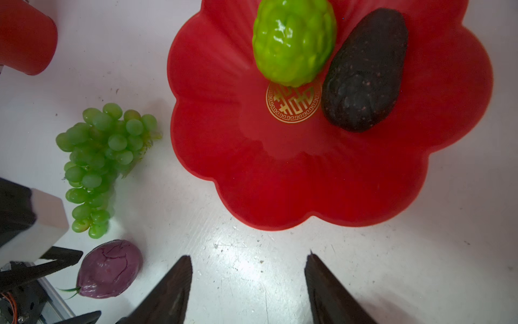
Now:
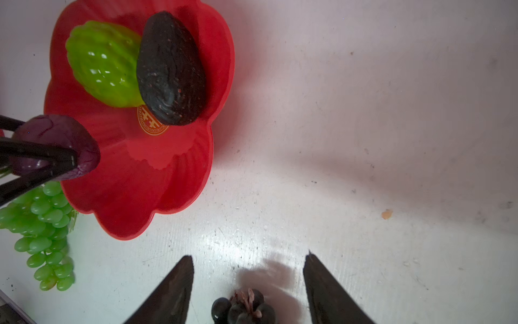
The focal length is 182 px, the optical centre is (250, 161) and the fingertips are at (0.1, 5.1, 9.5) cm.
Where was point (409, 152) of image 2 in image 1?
out of view
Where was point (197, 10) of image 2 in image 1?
[444, 32]
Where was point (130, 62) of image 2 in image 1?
[327, 43]
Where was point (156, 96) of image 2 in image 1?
[367, 96]
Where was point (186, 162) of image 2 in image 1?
[319, 165]
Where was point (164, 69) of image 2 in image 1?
[394, 75]
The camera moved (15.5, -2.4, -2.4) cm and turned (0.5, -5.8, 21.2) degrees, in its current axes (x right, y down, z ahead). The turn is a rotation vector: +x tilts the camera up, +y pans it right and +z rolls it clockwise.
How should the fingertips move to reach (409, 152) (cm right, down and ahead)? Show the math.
In image 1: out of view, so can't triangulate
Depth ≈ 13.5 cm
Right of the camera = (x − centre x) × depth ÷ focal length = (409 − 250) × 13.5 ÷ 182 = 11.8 cm
Down from the camera = (y − centre y) × depth ÷ focal length = (152 − 161) × 13.5 ÷ 182 = -0.7 cm
Offset = (right, down, depth) − fingertips = (11.8, -0.7, 13.5) − (0.1, 5.1, 9.5) = (11.7, -5.8, 4.0) cm
Between the fingers? no
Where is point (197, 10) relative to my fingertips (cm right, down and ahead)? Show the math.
In image 1: (444, 32)
Lens distortion: small
With the camera's turn undone = (444, 32) rotated by (-0.5, 5.8, -21.2) degrees = (417, -50)
Shift in x = 417 − 197 = 220 px
Pixels from centre = 417 − 250 = 167 px
Depth = (focal length × move right − pixels from centre × move ahead) ÷ shift = (182 × 15.5 − 167 × (-2.4)) ÷ 220 = (2821 − (-400.8)) ÷ 220 = 3221.8 ÷ 220 = 14.6 cm
Right of the camera ≈ -4.3 cm
Down from the camera ≈ -11.3 cm
Offset = (right, down, depth) − fingertips = (-4.3, -11.3, 14.6) − (0.1, 5.1, 9.5) = (-4.4, -16.4, 5.1) cm
Between the fingers? no
